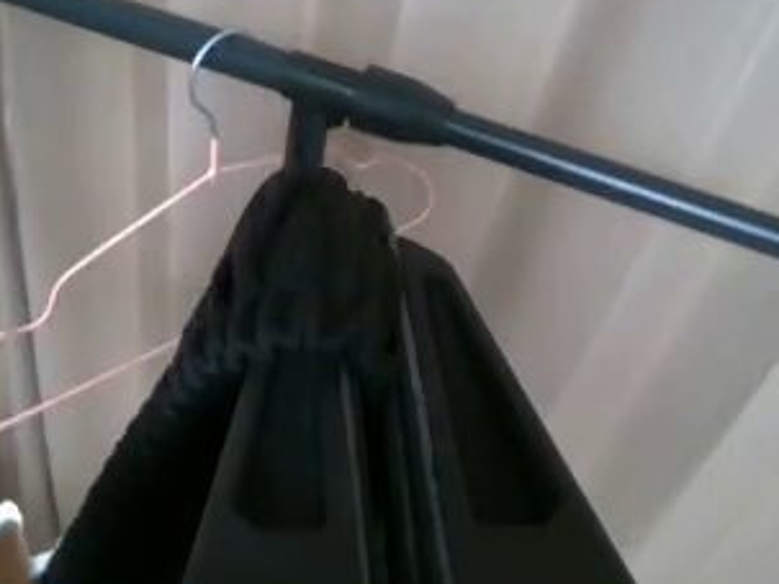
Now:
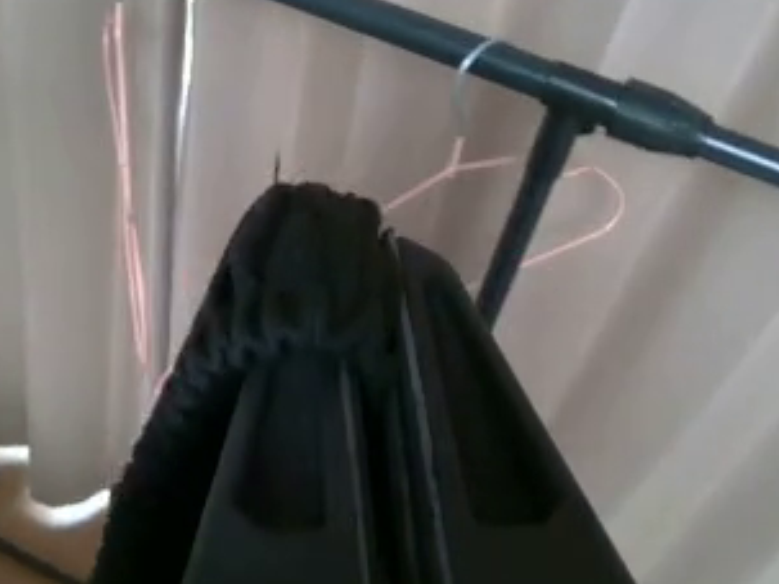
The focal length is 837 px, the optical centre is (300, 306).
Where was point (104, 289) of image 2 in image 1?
out of view
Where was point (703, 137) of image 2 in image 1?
[450, 124]
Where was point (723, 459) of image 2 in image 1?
[586, 444]
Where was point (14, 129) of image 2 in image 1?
out of view
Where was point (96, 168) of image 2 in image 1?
out of view
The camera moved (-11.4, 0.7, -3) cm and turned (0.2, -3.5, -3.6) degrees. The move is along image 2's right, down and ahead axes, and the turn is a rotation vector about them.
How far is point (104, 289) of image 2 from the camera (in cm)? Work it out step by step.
Same point in image 1: out of view, so can't triangulate
Depth by eye ~ 124.1 cm
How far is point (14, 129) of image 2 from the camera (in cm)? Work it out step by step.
Same point in image 1: out of view, so can't triangulate
Depth by eye ~ 106.8 cm
